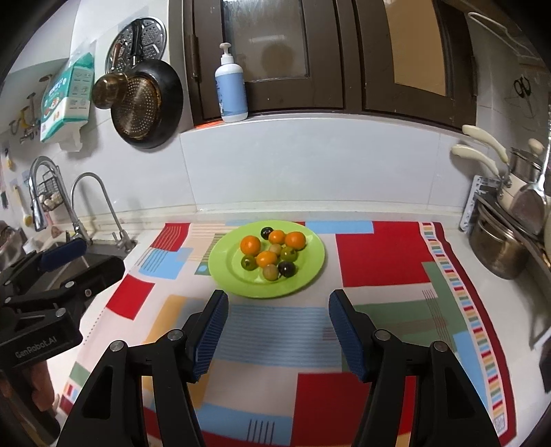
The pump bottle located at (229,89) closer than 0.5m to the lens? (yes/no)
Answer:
yes
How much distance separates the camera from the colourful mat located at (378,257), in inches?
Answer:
Looks like 15.1in.
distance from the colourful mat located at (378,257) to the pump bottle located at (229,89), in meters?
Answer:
About 0.452m, straight-line.
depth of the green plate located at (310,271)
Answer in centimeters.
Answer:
It's roughly 35.2cm from the lens.
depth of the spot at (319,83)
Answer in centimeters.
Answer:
Around 37.1cm.
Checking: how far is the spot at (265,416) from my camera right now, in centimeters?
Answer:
Depth: 17.8cm.
